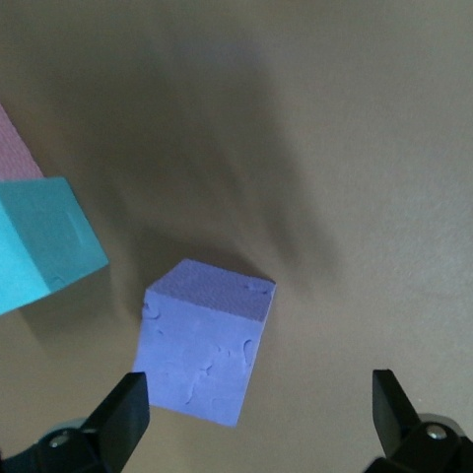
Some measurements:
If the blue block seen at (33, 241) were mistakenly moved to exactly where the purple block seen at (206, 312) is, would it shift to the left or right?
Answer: right
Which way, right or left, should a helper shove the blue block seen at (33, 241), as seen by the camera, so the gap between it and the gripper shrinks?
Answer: right
